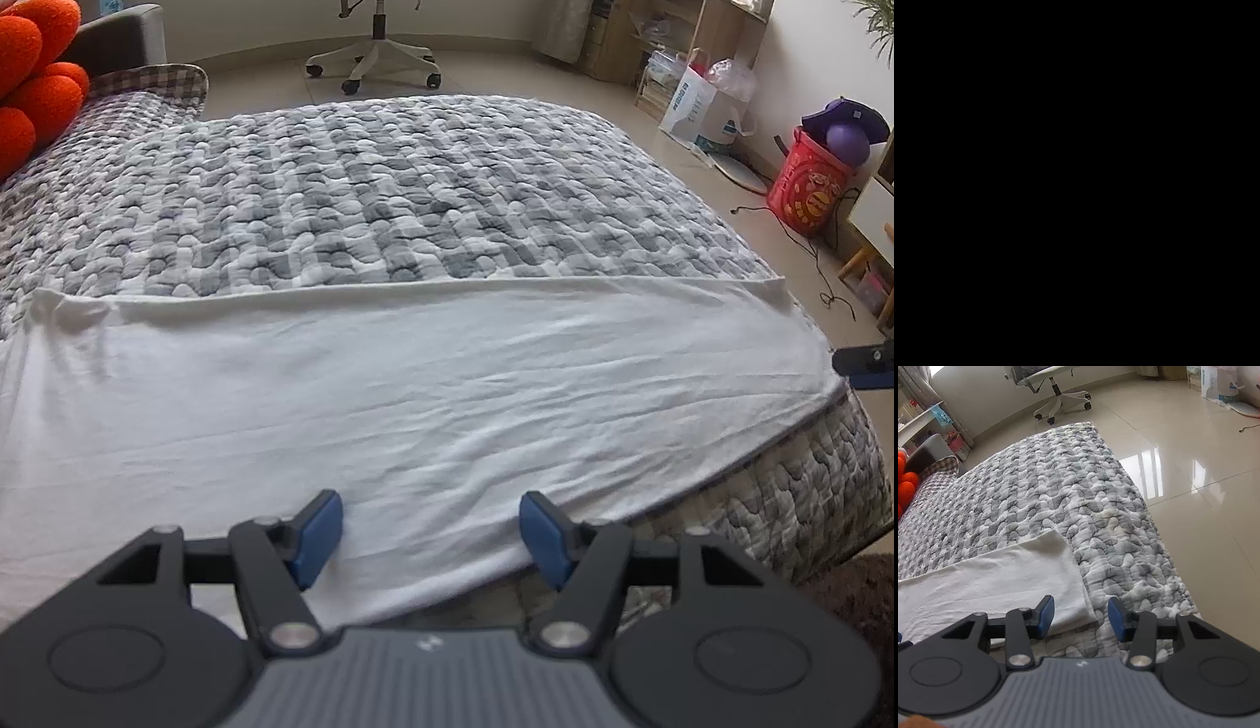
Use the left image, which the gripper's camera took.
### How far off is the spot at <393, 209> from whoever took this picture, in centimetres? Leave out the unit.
29.3

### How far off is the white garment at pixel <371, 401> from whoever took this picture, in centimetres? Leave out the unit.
19.5

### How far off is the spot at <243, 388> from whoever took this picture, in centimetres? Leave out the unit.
19.0

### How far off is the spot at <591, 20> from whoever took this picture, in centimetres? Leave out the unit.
187.2

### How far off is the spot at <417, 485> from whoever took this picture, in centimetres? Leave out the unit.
17.3

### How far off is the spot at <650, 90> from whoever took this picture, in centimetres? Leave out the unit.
176.4

